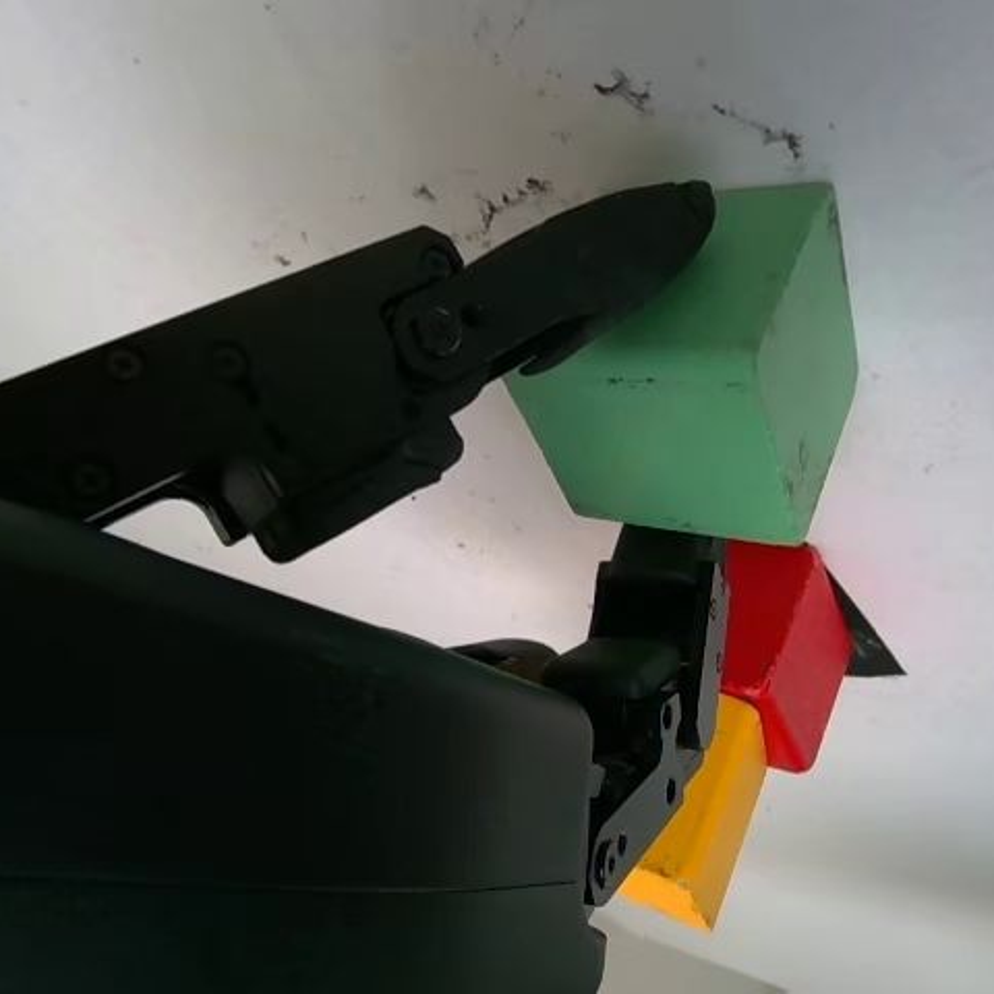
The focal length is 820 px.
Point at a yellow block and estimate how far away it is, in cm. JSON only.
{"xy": [684, 874], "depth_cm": 18.6}
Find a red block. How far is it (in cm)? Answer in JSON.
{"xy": [790, 642], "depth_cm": 21.4}
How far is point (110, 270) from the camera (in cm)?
29.9
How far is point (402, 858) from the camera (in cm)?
7.0
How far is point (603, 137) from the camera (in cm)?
16.6
